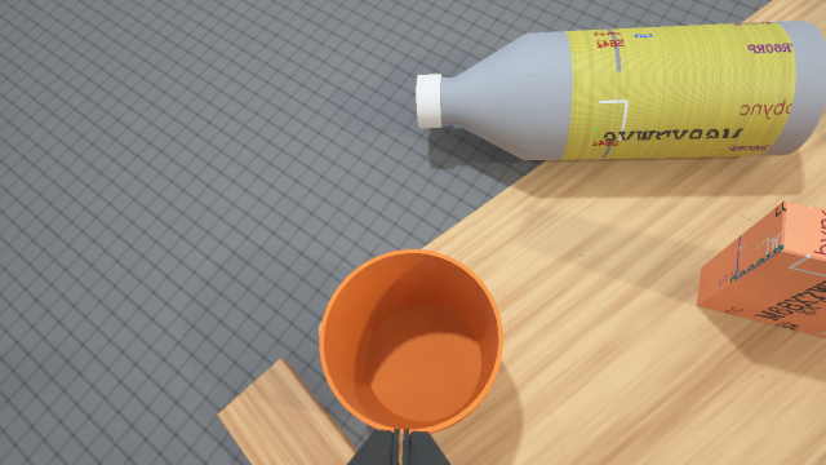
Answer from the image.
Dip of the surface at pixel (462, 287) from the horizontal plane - 87 deg
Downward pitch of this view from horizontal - 67 deg
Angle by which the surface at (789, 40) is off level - 6 deg
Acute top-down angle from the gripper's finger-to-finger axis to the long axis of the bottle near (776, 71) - 0 deg
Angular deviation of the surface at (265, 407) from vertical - 90 deg
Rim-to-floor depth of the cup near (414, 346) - 6.4 centimetres
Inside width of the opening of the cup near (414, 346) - 7.2 centimetres
